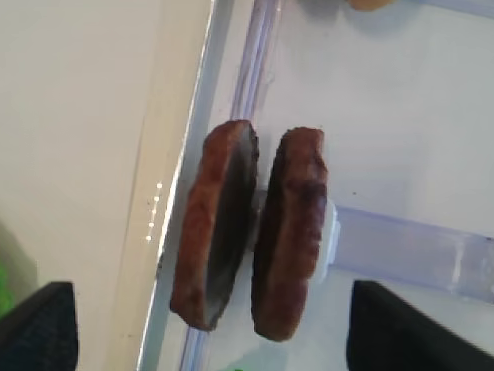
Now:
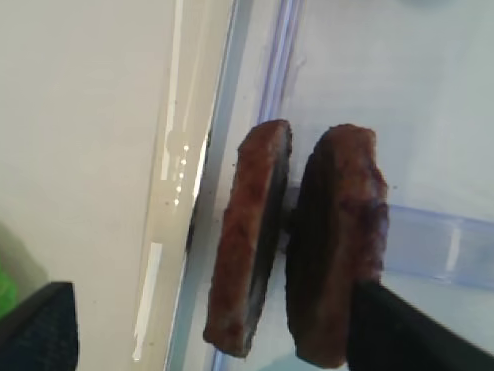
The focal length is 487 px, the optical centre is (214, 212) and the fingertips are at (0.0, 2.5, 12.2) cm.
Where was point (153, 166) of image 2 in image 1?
[136, 171]
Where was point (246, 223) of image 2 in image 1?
[206, 200]
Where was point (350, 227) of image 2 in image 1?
[293, 203]
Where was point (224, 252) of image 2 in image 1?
[187, 225]
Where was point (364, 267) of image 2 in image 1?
[305, 237]
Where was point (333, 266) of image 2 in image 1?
[280, 238]
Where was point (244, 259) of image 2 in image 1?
[204, 231]
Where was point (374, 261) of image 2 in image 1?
[313, 232]
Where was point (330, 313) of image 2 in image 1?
[278, 281]
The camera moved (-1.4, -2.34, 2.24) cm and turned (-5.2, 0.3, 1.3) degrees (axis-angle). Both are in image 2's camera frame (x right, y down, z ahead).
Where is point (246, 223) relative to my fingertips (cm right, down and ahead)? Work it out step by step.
In image 1: (206, 200)
Lens distortion: small
Without the rotation = (206, 200) rotated by (5.2, -0.3, -1.3) degrees = (203, 156)
Shift in y = 156 - 223 = -67 px
Pixels from centre = 156 - 212 = -56 px
Depth = (focal length × move down - pixels from centre × move ahead) / shift = (487 × (-2.34) - (-56) × 2.24) / (-67) = (-1139.58 - (-125.44)) / (-67) = -1014.14 / (-67) = 15.1 cm
Right of the camera = (x - centre x) × depth / focal length = (246 - 214) × 15.1 / 487 = 1.0 cm
Down from the camera = (y - centre y) × depth / focal length = (223 - 212) × 15.1 / 487 = 0.3 cm
Offset = (right, down, depth) - fingertips = (1.0, 0.3, 15.1) - (0.0, 2.5, 12.2) = (1.0, -2.2, 2.9) cm
Between the fingers? no
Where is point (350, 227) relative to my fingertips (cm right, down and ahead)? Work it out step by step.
In image 1: (293, 203)
Lens distortion: small
Without the rotation = (293, 203) rotated by (5.2, -0.3, -1.3) degrees = (290, 157)
Shift in y = 157 - 227 = -70 px
Pixels from centre = 157 - 212 = -55 px
Depth = (focal length × move down - pixels from centre × move ahead) / shift = (487 × (-2.34) - (-55) × 2.24) / (-70) = (-1139.58 - (-123.2)) / (-70) = -1016.38 / (-70) = 14.5 cm
Right of the camera = (x - centre x) × depth / focal length = (350 - 214) × 14.5 / 487 = 4.0 cm
Down from the camera = (y - centre y) × depth / focal length = (227 - 212) × 14.5 / 487 = 0.4 cm
Offset = (right, down, depth) - fingertips = (4.0, 0.4, 14.5) - (0.0, 2.5, 12.2) = (4.0, -2.1, 2.3) cm
Between the fingers? no
